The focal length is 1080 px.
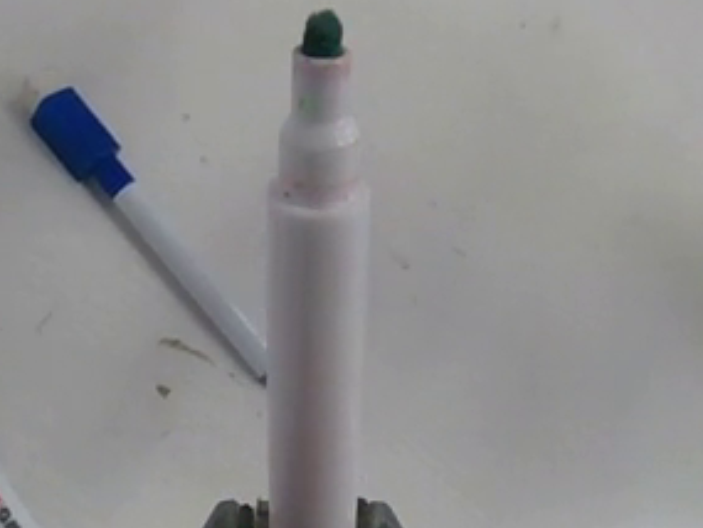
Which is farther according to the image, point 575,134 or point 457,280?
point 575,134

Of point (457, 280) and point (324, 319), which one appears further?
point (457, 280)

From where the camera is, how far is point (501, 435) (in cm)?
35.6

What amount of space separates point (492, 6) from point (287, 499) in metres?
0.412

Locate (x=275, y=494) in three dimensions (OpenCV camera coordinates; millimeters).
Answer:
(-8, 24, 110)

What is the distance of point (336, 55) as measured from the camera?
0.090 meters

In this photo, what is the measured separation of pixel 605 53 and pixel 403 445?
10.88 inches

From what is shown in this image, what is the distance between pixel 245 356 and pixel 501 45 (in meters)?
0.231

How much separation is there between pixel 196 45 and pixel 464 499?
6.89 inches

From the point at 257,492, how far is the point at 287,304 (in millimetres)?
201

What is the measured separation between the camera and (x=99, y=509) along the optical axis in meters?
0.261

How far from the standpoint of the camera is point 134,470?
27.2cm

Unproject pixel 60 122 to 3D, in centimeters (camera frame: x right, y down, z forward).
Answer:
(-8.2, -3.9, 30.7)

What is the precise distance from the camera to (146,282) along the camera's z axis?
0.307 metres

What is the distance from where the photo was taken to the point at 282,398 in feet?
0.341

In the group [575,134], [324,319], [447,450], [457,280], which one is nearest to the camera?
[324,319]

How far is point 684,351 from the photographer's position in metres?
0.442

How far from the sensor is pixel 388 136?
0.403 m

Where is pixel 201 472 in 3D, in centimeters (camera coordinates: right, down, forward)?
(-4.0, 5.6, 28.3)

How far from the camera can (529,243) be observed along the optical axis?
0.419 metres

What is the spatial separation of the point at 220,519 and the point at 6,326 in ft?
0.529

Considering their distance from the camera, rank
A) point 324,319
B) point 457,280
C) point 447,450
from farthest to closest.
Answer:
point 457,280 > point 447,450 > point 324,319
